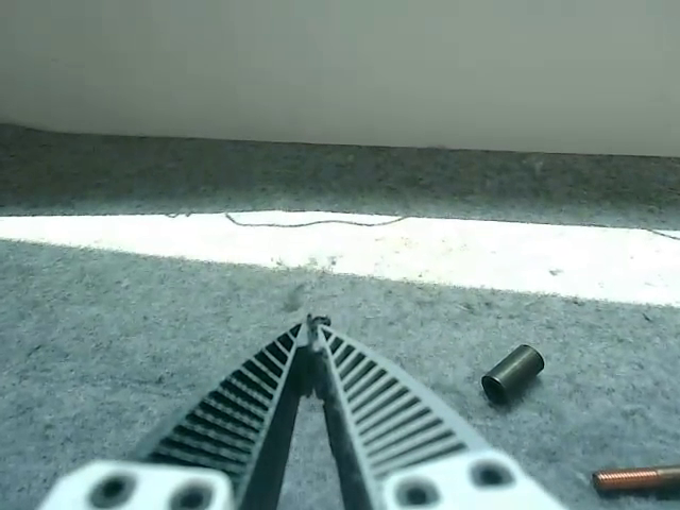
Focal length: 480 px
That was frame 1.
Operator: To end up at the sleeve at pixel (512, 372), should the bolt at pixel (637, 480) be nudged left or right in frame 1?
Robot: Left.
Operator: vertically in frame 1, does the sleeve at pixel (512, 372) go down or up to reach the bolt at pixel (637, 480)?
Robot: Down.
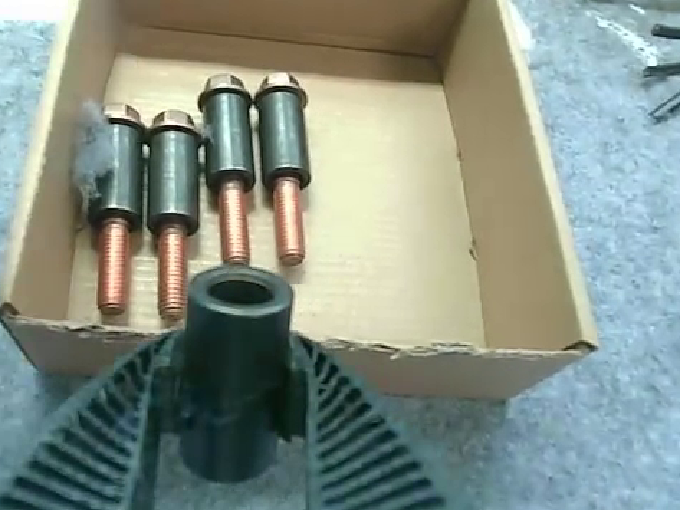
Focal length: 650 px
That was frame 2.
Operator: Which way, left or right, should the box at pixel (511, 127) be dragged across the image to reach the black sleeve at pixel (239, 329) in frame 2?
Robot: Left.
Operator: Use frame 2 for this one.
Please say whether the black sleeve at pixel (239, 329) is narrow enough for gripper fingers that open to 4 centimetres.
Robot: Yes.
